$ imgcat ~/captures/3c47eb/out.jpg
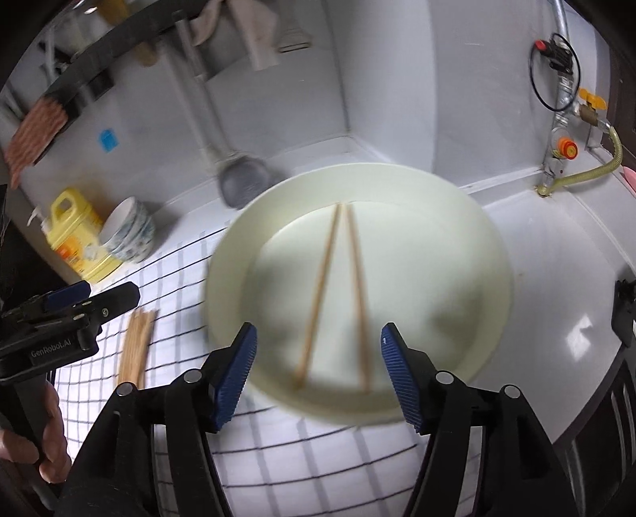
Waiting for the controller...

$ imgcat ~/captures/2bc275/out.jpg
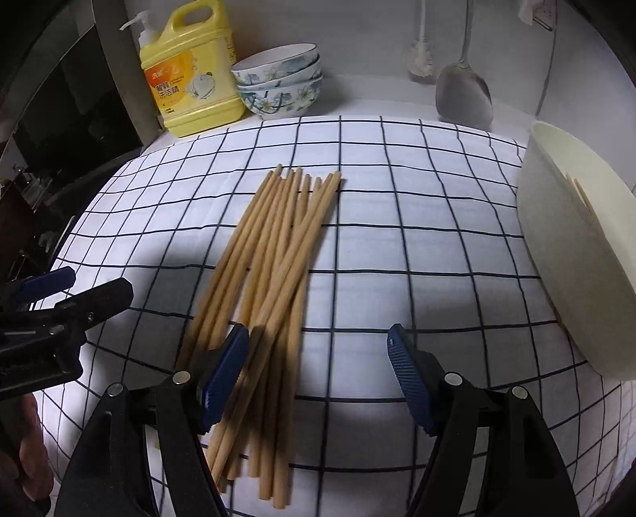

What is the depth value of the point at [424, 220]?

17.4 cm

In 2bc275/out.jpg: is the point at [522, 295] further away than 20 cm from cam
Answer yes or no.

no

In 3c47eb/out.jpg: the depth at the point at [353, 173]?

30.4 cm

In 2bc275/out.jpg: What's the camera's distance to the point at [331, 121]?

25.2 cm

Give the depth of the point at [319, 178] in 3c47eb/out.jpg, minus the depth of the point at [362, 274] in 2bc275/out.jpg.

15.6 cm

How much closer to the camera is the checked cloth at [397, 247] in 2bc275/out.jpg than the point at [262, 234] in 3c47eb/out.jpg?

14.4 cm

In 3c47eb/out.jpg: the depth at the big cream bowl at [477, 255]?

22.1 cm

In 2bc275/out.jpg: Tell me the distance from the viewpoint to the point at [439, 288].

14.2 cm

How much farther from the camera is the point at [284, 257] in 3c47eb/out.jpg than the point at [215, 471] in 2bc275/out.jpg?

20.9 cm

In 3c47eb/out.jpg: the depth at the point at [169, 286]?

33.4 cm

